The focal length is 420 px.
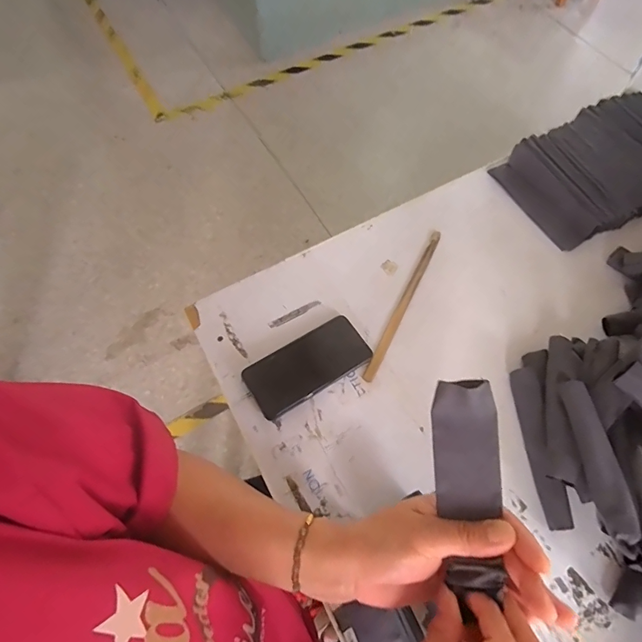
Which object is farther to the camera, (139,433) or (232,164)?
(232,164)

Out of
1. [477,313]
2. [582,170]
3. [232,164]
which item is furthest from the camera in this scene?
[232,164]

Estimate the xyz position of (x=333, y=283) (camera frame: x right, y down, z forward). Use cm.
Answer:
(1.9, -5.5, 62.0)

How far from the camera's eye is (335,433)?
20.95 inches

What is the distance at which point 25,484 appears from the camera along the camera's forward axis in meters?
0.217

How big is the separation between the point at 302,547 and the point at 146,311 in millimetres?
1282

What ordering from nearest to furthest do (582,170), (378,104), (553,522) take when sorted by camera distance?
(553,522) → (582,170) → (378,104)

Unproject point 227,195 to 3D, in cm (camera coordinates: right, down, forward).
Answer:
(-39.5, -53.2, 176.1)

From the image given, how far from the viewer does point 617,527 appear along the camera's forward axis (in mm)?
415

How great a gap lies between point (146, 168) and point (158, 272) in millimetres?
668

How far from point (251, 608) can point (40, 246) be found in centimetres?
185.4

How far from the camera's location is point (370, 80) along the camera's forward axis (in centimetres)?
207.6

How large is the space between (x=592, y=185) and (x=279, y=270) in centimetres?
49.3

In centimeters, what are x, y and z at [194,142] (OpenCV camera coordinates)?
(-58.0, -81.7, 190.3)

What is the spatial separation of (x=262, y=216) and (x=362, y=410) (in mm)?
1292

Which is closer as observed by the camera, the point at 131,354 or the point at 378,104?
the point at 131,354

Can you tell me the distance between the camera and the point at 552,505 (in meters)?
0.471

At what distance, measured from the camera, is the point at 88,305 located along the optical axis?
1509 millimetres

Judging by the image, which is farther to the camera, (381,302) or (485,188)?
(485,188)

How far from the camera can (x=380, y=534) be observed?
0.295m

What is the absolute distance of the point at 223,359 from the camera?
0.572 metres

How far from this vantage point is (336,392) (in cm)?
55.1

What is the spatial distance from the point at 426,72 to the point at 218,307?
6.761 feet
